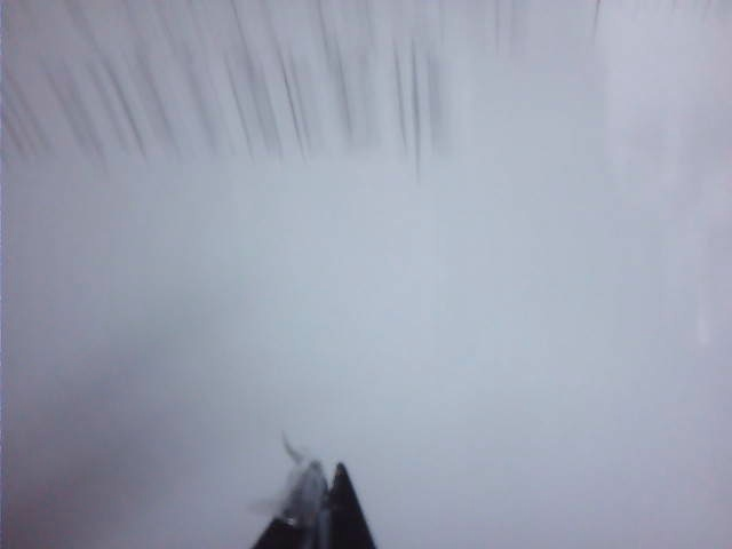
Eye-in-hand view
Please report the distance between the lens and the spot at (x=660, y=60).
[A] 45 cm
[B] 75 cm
A

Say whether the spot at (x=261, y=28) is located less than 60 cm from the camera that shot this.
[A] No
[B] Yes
B

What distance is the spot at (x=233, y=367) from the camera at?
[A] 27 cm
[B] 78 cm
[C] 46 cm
C

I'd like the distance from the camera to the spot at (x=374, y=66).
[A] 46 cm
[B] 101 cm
A

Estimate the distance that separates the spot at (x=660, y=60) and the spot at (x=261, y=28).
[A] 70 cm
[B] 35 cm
B

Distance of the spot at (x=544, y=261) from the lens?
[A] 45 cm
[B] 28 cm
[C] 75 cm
A

